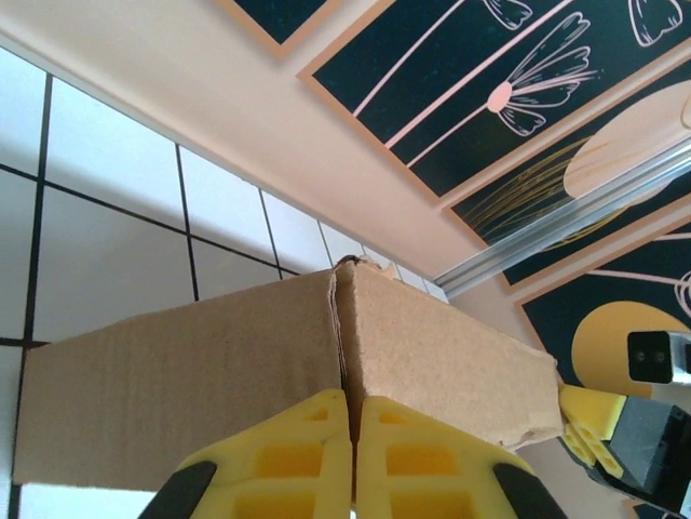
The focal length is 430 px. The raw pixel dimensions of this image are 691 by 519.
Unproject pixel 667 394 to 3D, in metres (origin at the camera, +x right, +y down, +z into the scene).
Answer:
(0.254, 0.103, 0.331)

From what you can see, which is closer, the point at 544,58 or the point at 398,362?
the point at 398,362

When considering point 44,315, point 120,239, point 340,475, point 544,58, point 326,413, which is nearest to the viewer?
point 340,475

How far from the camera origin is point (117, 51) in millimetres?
324

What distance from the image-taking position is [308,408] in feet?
0.28

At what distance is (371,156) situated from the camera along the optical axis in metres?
0.51

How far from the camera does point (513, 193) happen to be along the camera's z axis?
68.9 centimetres

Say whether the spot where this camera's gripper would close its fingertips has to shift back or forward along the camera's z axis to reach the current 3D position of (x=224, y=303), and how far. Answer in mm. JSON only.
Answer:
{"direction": "forward", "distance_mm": 30}

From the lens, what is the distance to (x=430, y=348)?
139mm

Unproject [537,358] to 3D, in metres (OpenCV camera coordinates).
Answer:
(0.124, 0.062, 0.272)

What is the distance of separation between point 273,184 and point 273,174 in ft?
0.04

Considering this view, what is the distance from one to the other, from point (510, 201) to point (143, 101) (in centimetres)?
57.0

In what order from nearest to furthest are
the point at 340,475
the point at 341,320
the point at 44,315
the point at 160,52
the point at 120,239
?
the point at 340,475 < the point at 341,320 < the point at 44,315 < the point at 120,239 < the point at 160,52

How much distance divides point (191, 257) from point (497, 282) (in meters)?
0.68

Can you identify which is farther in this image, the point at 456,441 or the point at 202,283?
the point at 202,283

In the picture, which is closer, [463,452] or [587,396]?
[463,452]

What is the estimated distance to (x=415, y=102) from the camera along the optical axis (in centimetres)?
46.4

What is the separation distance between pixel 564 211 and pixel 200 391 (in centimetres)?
81.0

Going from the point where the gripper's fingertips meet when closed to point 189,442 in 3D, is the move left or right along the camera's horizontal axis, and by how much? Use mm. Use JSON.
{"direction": "left", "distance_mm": 45}

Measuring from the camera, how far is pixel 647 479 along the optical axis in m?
0.28

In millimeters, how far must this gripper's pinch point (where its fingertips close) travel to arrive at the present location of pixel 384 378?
18

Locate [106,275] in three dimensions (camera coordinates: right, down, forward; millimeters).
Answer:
(-137, 8, 245)

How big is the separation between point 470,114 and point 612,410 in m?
0.35

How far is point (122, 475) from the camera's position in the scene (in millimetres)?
136

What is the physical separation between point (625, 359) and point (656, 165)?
0.34m

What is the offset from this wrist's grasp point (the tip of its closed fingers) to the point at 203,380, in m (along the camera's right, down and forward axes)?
(-0.042, 0.000, 0.029)

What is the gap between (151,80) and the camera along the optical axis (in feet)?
1.15
